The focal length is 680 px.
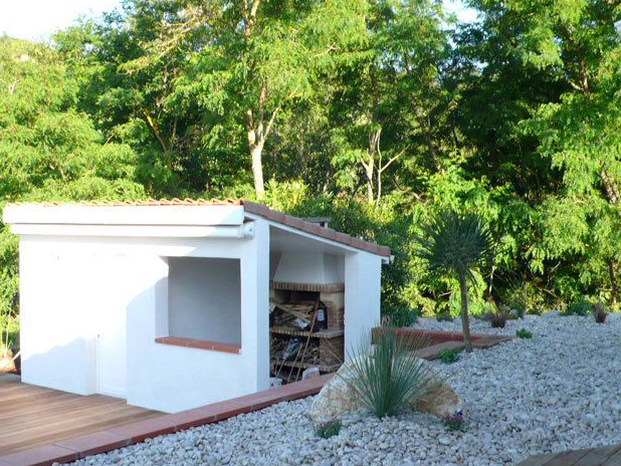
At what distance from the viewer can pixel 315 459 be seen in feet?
14.1

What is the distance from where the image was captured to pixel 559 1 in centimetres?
1462

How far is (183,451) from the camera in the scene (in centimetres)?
464

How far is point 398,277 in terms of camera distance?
11513 millimetres

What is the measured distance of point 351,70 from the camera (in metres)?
19.2

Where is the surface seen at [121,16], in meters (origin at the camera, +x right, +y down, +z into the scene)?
(-5.79, -6.62, 20.95)

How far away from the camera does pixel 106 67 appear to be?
66.1ft

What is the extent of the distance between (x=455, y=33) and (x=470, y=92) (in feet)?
5.43

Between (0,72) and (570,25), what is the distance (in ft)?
44.9

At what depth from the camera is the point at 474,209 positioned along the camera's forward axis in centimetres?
1659

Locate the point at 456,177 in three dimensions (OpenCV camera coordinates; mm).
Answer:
(3746, -1427, 17337)

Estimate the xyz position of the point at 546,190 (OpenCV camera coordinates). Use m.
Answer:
(6.15, -1.11, 17.63)

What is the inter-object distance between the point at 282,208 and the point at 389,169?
6.62 meters

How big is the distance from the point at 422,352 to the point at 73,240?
5256 millimetres

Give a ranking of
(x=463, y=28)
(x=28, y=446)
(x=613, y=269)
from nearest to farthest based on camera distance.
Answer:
(x=28, y=446) → (x=613, y=269) → (x=463, y=28)

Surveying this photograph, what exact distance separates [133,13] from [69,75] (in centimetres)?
272

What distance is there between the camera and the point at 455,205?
17.0 meters

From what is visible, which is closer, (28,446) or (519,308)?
(28,446)

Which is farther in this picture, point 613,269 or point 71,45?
point 71,45

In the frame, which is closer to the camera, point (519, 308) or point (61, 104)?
point (519, 308)

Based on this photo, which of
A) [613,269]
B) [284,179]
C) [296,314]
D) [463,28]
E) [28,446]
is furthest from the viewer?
[284,179]

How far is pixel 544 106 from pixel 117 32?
41.5 ft

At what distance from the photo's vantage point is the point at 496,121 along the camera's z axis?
56.4 feet
